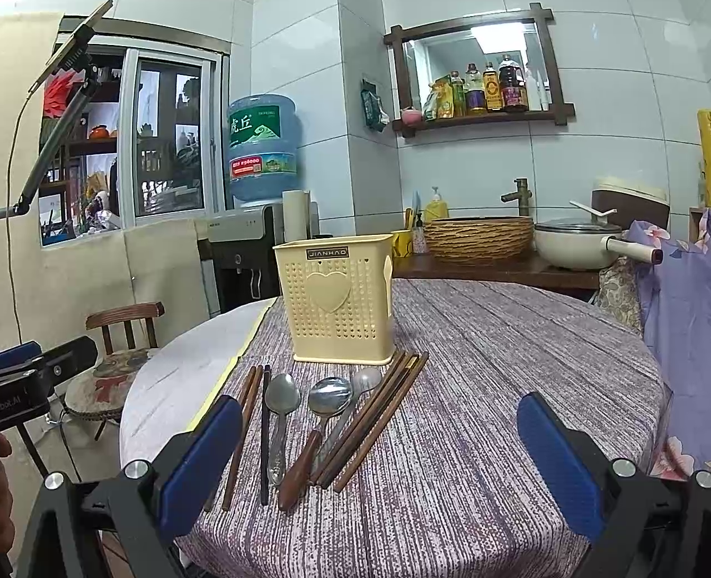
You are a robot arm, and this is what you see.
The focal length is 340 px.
lens-to-single black chopstick @ (265, 434) distance:
0.288 m.
farther item, the purple-striped cloth @ (489, 384) vs the surface at (488, 32):
The surface at (488, 32).
closer to viewer the surface at (425, 95) vs the plain steel spoon @ (282, 412):
The plain steel spoon @ (282, 412).
closest to lens, the brown wooden handle @ (317, 428) or the surface at (227, 217):
The brown wooden handle @ (317, 428).
the surface at (287, 569) z-depth:
0.144 m.
camera depth of the surface at (644, 380):
0.265 m.
the brown wooden handle @ (317, 428) / the single black chopstick @ (265, 434) distance:
0.049 m.
